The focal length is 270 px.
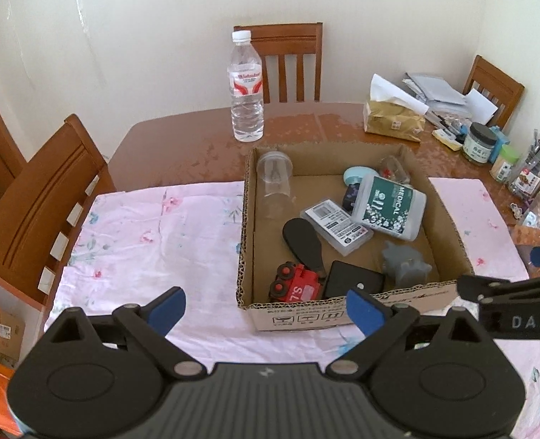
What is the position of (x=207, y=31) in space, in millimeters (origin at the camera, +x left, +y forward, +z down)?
(277, 959, -858)

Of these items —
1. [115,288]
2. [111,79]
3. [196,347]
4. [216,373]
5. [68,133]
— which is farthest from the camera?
[111,79]

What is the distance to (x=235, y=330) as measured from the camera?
277 millimetres

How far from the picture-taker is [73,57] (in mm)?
896

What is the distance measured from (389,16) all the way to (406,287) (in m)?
1.306

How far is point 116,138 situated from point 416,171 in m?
1.559

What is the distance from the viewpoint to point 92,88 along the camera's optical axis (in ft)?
3.509

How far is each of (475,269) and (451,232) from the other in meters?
0.111

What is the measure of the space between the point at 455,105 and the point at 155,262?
1.295 m

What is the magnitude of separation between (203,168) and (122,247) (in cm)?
20.5

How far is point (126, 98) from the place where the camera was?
1160 millimetres

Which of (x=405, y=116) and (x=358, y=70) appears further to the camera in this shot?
(x=358, y=70)

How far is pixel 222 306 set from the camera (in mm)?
297

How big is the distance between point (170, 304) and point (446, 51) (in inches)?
64.67

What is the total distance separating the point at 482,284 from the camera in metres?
0.122

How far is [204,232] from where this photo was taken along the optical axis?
369 millimetres

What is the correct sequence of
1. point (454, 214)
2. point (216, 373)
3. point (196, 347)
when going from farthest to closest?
1. point (454, 214)
2. point (196, 347)
3. point (216, 373)

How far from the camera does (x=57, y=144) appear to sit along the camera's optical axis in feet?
1.339

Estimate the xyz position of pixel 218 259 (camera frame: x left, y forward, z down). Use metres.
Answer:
(0.067, 0.341, 0.053)

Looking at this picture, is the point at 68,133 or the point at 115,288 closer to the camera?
the point at 115,288

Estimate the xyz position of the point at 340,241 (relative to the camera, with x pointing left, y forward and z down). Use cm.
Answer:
(-8.5, 31.2, 2.6)

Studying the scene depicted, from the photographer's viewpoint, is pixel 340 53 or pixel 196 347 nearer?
pixel 196 347

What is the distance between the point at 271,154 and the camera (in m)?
0.374
